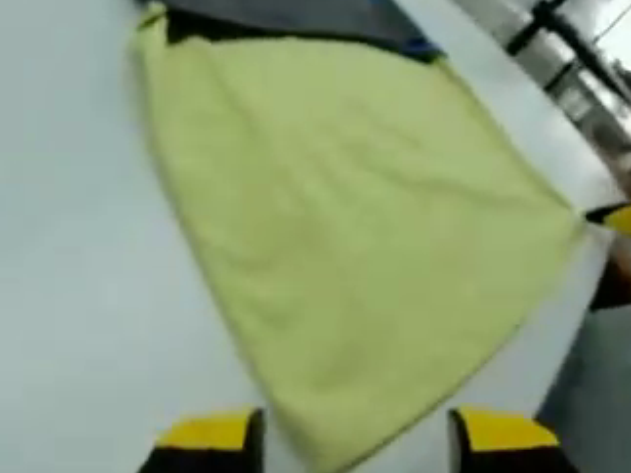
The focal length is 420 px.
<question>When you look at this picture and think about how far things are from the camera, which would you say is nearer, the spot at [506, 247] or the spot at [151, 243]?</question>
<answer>the spot at [151, 243]</answer>
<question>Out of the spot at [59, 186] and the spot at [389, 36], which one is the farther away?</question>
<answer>the spot at [389, 36]</answer>
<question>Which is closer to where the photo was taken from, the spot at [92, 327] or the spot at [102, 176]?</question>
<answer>the spot at [92, 327]</answer>
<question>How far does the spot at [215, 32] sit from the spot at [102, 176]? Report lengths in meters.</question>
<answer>0.143 meters</answer>
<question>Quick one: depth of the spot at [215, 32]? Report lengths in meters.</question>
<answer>0.241 meters</answer>
